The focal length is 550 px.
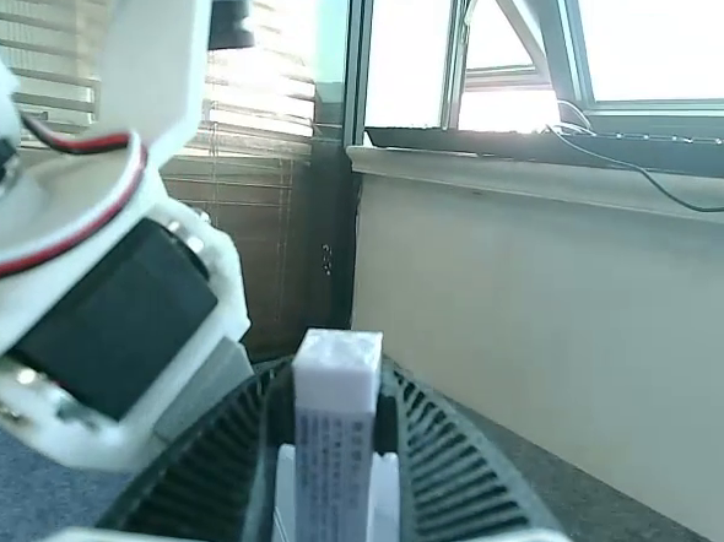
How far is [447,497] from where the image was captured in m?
0.086

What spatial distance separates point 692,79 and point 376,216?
449 mm

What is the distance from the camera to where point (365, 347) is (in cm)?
11.7

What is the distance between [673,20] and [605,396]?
513mm

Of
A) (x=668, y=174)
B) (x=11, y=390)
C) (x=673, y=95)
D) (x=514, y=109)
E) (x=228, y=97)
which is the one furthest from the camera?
(x=514, y=109)

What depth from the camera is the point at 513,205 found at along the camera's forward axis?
49.1 cm

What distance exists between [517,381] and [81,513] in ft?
1.260

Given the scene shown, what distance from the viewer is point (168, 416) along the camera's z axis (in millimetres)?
125

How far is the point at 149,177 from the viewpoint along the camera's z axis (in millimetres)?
117

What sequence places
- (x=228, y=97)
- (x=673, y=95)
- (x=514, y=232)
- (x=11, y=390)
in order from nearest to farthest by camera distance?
(x=11, y=390) → (x=514, y=232) → (x=228, y=97) → (x=673, y=95)

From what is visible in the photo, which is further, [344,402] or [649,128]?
[649,128]

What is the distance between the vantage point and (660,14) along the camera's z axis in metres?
0.699

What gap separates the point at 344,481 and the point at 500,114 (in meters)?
1.082

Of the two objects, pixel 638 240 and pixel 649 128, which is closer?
pixel 638 240

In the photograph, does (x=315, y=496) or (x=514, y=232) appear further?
(x=514, y=232)

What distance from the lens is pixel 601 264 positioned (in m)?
0.438

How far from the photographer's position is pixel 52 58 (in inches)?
19.47

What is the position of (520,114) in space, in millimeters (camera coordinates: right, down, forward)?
(305, -300, 1059)

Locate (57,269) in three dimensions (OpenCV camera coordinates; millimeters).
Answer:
(-56, 0, 104)

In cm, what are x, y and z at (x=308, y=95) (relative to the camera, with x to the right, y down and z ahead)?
(-6.1, -20.1, 63.4)

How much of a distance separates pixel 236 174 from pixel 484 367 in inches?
13.31

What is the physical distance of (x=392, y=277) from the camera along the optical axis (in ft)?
2.116
